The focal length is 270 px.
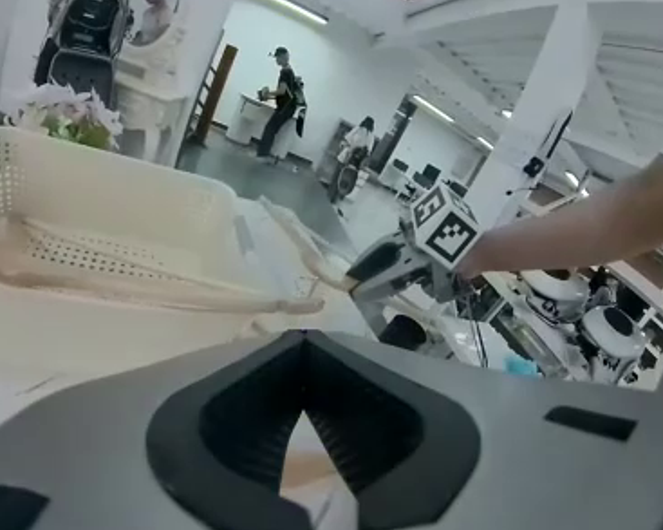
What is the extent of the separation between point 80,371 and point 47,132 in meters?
0.309

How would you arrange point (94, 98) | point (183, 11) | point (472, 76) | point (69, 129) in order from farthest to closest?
point (472, 76)
point (183, 11)
point (94, 98)
point (69, 129)

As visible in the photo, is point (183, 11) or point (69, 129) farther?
point (183, 11)

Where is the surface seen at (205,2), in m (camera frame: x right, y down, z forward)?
(-0.803, -1.673, 1.128)

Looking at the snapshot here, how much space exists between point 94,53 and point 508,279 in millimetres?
2380

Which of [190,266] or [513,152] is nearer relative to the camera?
[190,266]

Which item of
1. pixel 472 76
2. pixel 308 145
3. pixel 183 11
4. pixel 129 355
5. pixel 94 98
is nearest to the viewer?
pixel 129 355

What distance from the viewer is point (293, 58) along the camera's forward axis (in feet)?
10.667

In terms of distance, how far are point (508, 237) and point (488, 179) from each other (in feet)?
4.220

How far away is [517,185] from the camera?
1288mm

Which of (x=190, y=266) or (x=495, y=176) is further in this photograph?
(x=495, y=176)

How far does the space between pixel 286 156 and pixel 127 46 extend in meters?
3.096

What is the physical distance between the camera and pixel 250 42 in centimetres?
294.3

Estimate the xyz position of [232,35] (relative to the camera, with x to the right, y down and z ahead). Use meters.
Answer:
(-1.371, -3.209, 2.810)

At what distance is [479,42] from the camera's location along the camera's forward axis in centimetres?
222.6

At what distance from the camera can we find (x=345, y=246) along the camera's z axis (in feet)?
9.222

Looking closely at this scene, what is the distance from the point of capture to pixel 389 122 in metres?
4.247

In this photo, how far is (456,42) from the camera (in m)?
2.508

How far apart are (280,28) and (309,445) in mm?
4497

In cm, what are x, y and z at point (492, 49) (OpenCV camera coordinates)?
(189.0, -224.0, 223.1)

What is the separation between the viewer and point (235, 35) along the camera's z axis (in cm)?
282.3

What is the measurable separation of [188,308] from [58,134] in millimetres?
334

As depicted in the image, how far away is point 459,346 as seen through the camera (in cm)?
162.2
